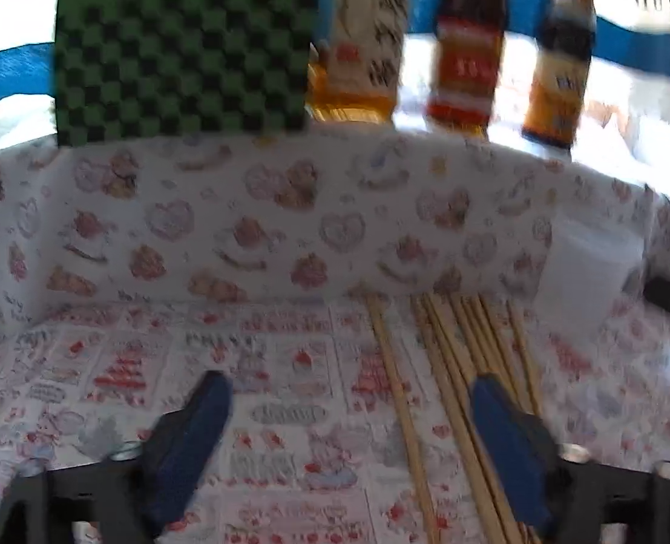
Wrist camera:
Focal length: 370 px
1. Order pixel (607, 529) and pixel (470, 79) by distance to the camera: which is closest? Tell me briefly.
Out of pixel (607, 529) and pixel (470, 79), closest to the camera is pixel (607, 529).
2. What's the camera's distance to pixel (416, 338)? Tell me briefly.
In camera coordinates, pixel (416, 338) has a depth of 28.2 centimetres.
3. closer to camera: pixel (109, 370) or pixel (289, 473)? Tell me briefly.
Between pixel (109, 370) and pixel (289, 473), the one closer to the camera is pixel (289, 473).
